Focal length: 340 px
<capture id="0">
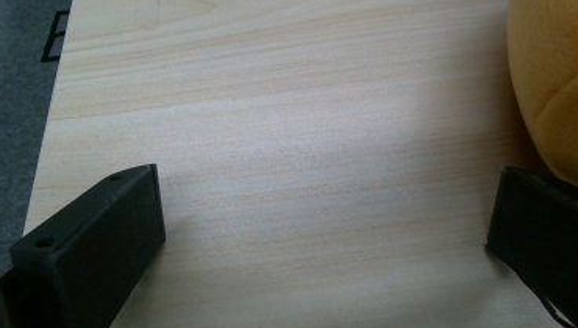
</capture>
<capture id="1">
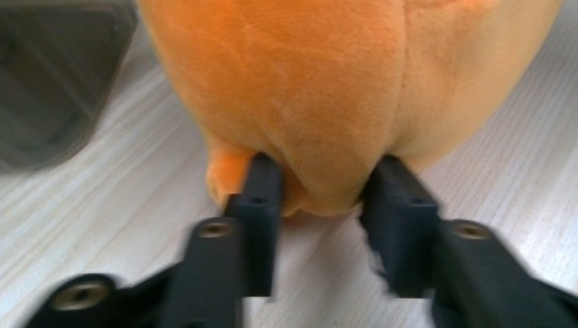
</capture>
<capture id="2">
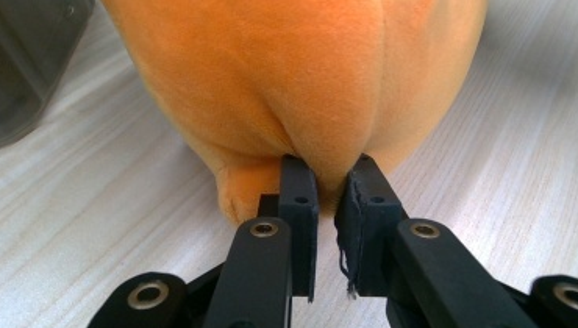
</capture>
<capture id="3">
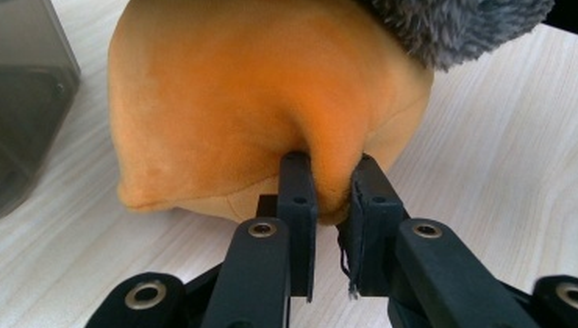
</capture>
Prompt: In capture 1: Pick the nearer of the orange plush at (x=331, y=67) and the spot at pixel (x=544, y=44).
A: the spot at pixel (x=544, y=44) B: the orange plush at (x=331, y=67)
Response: B

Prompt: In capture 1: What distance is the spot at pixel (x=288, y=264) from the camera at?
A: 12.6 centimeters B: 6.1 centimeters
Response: A

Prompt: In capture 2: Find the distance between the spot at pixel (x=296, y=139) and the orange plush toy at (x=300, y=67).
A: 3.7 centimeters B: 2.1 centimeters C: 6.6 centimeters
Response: B

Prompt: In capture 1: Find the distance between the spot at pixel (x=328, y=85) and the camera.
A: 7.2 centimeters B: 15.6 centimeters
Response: A

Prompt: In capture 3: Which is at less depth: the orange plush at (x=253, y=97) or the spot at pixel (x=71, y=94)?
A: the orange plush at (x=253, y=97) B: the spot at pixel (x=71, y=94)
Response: A

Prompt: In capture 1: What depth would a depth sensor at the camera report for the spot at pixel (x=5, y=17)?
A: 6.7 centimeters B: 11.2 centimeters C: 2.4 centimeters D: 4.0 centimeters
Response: B

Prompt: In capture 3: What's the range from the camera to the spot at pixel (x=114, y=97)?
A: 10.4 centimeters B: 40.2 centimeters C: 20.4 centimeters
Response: A

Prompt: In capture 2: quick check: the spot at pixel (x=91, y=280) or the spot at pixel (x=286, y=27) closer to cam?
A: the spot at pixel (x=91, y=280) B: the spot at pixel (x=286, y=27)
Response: B

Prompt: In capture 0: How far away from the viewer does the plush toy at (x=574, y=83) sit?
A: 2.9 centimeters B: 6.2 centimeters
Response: B

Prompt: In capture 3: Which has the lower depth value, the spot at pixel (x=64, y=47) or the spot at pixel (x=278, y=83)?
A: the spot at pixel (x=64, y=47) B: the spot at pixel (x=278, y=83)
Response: B

